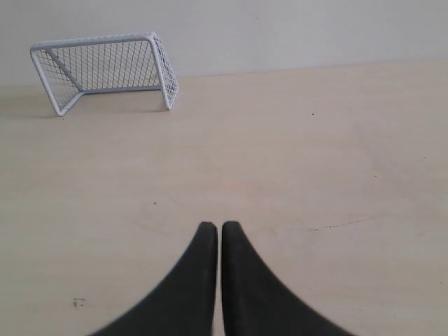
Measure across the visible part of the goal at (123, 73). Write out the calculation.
Real size ≈ 21.4 cm
Endpoints: (41, 80), (172, 69)
Apparent size = √((172 - 41)² + (80 - 69)²) = 131 px
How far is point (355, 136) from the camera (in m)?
0.46
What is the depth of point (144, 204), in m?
0.40
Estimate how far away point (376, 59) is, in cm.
62.9
